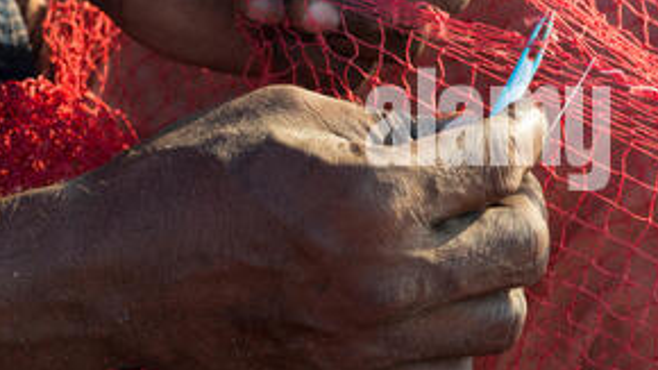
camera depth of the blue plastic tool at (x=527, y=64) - 428 mm
